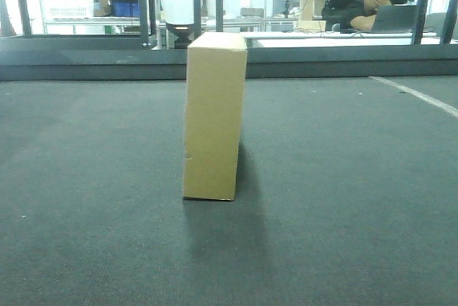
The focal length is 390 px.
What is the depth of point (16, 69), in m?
1.069
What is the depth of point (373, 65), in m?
1.039
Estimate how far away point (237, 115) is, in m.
0.370
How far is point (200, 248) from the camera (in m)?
0.340
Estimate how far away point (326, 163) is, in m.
0.517
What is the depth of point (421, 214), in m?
0.385
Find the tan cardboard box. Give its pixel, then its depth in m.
(216, 62), 0.355 m
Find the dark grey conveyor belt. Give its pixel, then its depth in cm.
(64, 169), 52.8 cm
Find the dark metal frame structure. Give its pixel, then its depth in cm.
(141, 42), 179.2 cm
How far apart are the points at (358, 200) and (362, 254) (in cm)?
10.5
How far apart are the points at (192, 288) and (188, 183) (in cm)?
14.0
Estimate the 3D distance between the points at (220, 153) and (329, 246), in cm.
13.3
